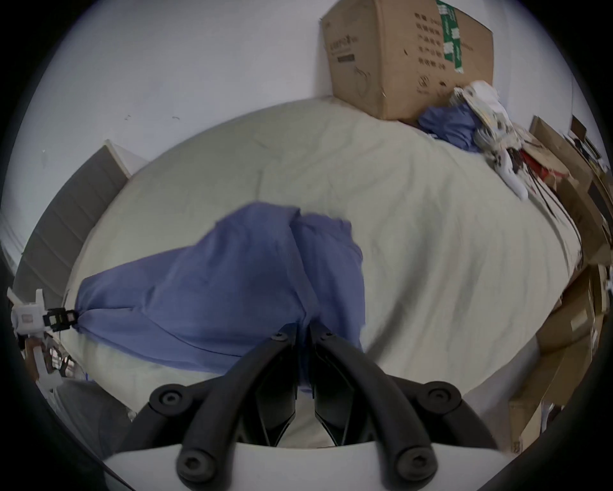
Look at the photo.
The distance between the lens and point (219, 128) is 70.6 centimeters.
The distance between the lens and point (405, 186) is 22.9 centimeters.
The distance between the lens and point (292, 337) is 8.7 centimeters.
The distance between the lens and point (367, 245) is 18.3 centimeters.
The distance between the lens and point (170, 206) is 32.2 centimeters.
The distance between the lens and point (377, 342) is 12.6 centimeters.
